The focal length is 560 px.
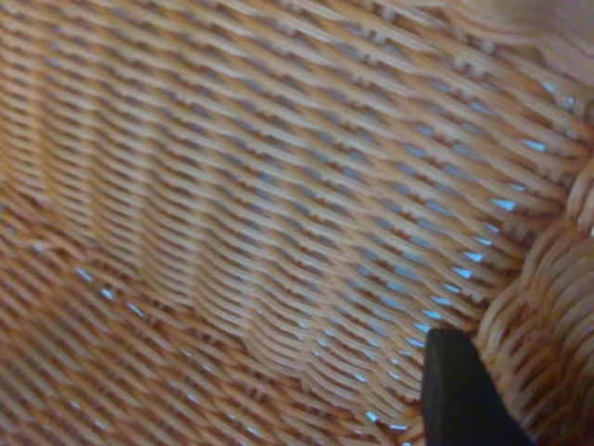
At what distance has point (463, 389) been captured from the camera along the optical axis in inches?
3.83

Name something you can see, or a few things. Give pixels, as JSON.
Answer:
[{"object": "weave", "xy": [233, 186]}]

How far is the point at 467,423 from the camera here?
0.288 feet

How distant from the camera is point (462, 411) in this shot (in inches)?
3.58

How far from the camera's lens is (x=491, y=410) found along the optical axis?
9.1 centimetres

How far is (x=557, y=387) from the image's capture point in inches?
4.82

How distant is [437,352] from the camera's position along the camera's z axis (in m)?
0.114

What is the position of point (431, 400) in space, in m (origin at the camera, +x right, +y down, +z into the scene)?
(0.029, 0.036, 0.119)

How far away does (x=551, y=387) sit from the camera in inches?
4.86

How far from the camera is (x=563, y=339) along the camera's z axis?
4.81 inches

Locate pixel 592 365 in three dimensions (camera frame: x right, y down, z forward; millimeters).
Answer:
(61, 28, 117)
